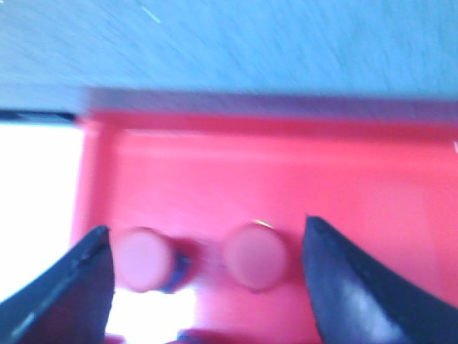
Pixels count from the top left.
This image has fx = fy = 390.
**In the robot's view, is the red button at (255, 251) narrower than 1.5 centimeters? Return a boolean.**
false

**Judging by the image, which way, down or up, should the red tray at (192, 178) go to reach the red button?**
down

